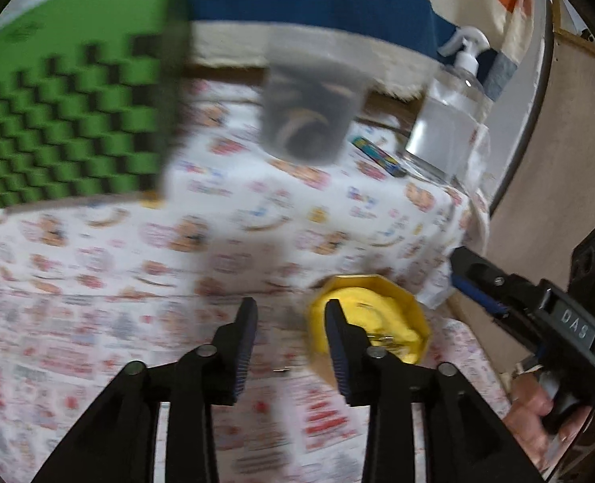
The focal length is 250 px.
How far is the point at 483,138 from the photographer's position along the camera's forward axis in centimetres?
22.6

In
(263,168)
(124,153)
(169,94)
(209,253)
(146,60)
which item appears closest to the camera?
(146,60)

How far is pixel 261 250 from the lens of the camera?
21.7 cm

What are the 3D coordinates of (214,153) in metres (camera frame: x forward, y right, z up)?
(0.169, -0.062, 0.066)

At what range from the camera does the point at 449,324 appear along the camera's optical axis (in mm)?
293

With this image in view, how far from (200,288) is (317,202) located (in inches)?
5.55

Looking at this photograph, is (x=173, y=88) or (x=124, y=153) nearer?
(x=124, y=153)

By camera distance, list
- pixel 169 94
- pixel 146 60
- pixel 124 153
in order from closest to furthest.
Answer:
pixel 146 60 < pixel 124 153 < pixel 169 94

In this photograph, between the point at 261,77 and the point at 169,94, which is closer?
the point at 169,94

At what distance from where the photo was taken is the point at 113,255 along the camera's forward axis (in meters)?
0.166

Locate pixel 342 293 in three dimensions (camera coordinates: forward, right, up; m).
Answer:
(0.242, 0.046, -0.052)

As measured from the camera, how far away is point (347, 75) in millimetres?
142

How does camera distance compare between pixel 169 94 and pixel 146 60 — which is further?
pixel 169 94

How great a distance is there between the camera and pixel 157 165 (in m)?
0.118

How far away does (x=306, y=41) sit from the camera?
121mm

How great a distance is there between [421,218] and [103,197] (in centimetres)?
29.3

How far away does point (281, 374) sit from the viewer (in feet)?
0.643

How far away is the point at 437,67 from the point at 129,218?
13.28 inches

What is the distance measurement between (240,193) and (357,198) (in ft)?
0.315

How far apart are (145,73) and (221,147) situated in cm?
10.1

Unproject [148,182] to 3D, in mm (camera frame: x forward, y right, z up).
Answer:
(120, -86, 34)

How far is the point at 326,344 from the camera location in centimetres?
19.2

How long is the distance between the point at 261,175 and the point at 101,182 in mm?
108
